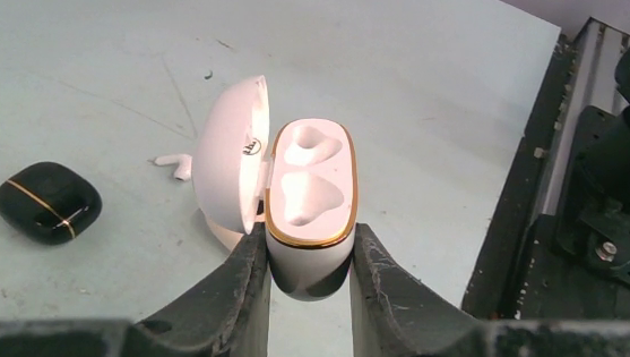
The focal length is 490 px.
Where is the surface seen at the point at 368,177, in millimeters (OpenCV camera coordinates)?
(40, -1, 362)

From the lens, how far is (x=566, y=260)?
34.2cm

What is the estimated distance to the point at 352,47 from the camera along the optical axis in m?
0.471

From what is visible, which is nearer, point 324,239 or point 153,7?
point 324,239

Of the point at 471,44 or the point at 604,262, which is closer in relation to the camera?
the point at 604,262

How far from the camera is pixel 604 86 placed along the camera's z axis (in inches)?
20.00

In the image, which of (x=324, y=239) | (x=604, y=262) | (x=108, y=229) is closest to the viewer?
(x=324, y=239)

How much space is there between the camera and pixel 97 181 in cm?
31.5

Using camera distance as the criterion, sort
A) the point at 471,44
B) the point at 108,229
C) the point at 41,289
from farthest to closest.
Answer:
the point at 471,44
the point at 108,229
the point at 41,289

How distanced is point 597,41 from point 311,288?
60.3cm

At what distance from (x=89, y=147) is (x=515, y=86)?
1.287 feet

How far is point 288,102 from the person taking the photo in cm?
40.0

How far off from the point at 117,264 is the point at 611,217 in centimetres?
35.1

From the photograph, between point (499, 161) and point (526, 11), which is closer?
point (499, 161)

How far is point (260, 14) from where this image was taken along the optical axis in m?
0.478

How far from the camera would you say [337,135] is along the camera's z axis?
5.51 inches

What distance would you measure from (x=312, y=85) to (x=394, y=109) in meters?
0.073

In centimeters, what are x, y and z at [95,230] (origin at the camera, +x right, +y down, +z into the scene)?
(-13.1, 3.1, 29.2)

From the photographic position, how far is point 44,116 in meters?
0.342

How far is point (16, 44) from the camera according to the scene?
38.4 centimetres

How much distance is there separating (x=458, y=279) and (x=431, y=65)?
24.0 cm

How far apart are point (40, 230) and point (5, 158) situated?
7.9 cm

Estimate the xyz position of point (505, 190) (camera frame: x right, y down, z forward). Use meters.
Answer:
(0.154, 0.010, 0.391)
